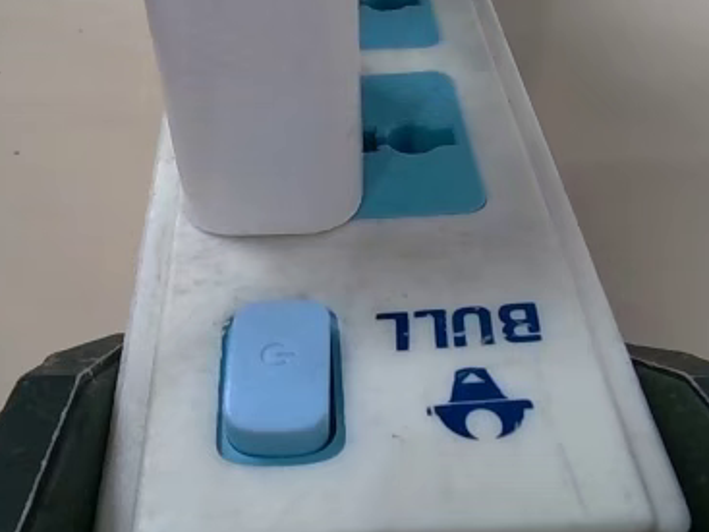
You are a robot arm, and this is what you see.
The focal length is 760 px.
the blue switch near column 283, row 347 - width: 0.011 m.
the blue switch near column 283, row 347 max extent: 0.016 m.
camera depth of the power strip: 0.069 m.
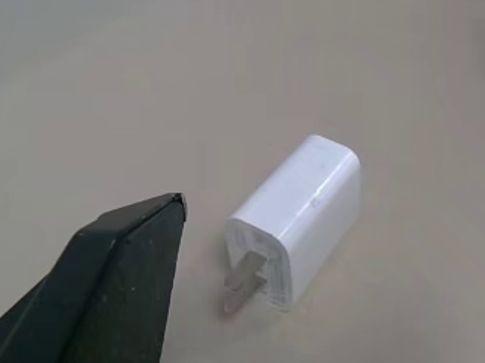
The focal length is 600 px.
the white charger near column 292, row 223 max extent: 0.066 m.
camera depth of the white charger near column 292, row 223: 0.179 m.
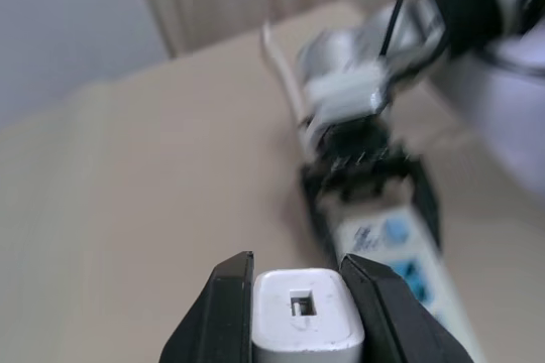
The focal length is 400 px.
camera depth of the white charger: 0.075 m.
